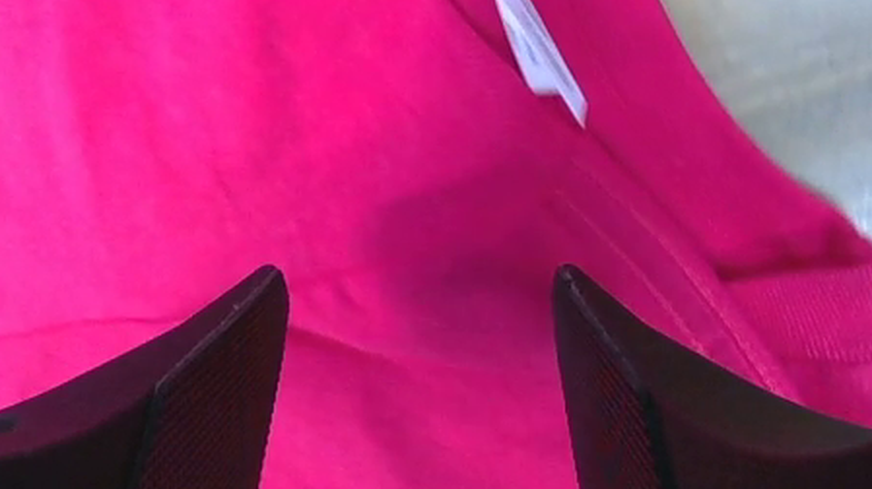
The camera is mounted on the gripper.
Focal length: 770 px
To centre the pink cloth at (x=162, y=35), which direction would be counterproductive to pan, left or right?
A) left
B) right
B) right
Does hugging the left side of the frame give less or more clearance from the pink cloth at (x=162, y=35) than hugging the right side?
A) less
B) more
A) less
